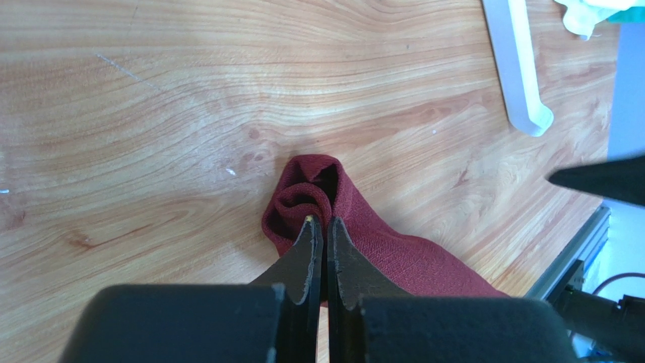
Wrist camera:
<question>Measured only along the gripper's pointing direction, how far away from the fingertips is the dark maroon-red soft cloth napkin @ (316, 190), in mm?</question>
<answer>around 13 mm</answer>
